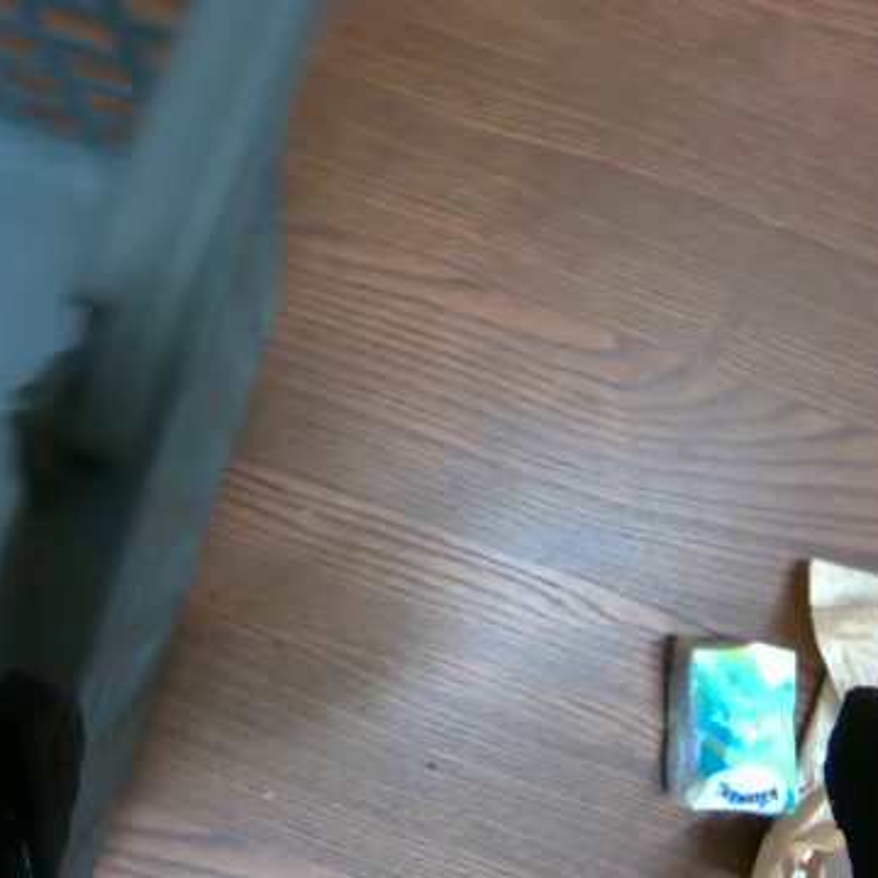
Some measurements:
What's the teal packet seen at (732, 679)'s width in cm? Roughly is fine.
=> Maybe 5 cm.
